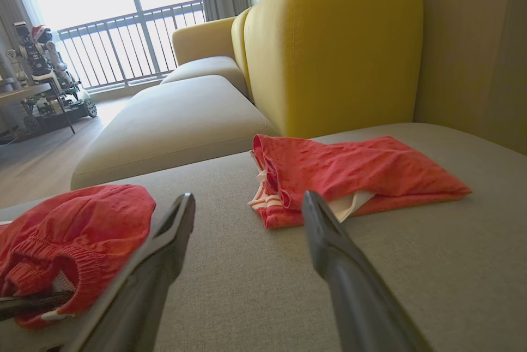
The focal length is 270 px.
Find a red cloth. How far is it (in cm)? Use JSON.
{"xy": [376, 165], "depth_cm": 30.5}
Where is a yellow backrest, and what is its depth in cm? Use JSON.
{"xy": [334, 25], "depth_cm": 55.7}
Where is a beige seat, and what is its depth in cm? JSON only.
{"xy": [189, 121], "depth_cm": 80.2}
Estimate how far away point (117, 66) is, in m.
3.759
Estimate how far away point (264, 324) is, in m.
0.203
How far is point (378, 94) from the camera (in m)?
0.608
